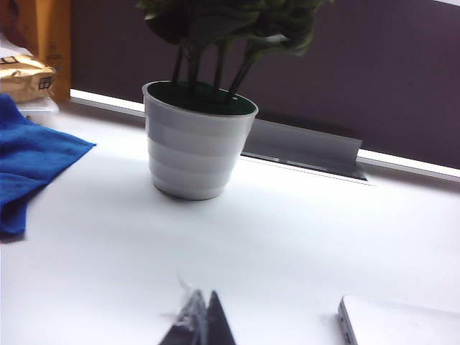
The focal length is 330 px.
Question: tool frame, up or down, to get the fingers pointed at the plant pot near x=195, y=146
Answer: down

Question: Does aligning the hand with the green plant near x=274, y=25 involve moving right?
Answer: yes

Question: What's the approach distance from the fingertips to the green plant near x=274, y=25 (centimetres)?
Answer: approximately 30.8 cm

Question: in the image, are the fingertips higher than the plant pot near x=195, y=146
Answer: no

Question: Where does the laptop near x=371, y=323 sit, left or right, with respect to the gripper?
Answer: right

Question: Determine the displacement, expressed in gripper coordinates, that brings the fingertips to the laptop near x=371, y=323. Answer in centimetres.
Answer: right 12.9 cm, down 18.1 cm, forward 12.9 cm

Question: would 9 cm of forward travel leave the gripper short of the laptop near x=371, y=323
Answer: yes

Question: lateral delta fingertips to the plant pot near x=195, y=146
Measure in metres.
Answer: left 0.043 m

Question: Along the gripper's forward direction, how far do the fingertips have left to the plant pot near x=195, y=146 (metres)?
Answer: approximately 0.299 m

